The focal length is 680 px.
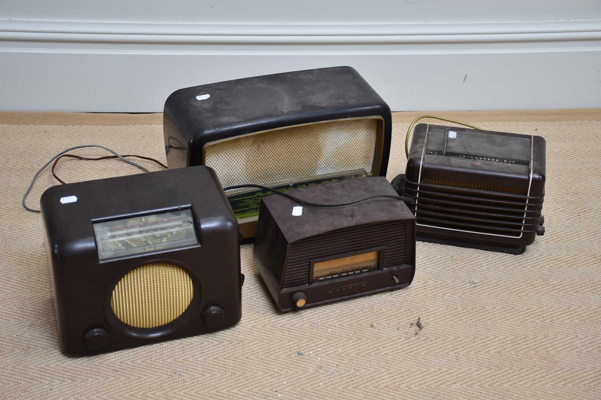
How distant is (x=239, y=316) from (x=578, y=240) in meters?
0.82

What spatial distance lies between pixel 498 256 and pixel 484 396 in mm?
415

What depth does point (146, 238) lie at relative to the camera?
3.84 ft

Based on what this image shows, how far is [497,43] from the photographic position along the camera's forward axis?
201cm

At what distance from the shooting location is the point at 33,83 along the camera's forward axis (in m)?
1.96

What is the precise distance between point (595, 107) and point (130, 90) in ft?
4.73

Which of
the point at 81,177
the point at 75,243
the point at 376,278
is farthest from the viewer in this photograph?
the point at 81,177

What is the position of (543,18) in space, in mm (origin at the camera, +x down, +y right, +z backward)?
(-530, 708, -1989)

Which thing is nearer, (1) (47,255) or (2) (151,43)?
(1) (47,255)

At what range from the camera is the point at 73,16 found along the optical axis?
1885mm

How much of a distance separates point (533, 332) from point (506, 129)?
83cm

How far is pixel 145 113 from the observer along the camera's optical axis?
205cm

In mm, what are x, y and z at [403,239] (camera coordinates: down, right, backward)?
(80, 206, -1371)

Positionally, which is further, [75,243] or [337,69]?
[337,69]

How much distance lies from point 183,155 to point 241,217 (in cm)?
20

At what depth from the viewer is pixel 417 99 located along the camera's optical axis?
210 centimetres

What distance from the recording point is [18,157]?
181cm

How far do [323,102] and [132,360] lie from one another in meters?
0.65

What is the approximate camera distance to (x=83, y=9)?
1.88 m

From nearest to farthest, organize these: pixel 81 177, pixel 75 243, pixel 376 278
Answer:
1. pixel 75 243
2. pixel 376 278
3. pixel 81 177

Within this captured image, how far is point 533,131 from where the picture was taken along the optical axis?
200 cm

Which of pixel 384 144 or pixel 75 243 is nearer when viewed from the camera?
pixel 75 243

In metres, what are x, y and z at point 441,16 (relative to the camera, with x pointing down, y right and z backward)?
(-0.53, 0.41, -1.97)
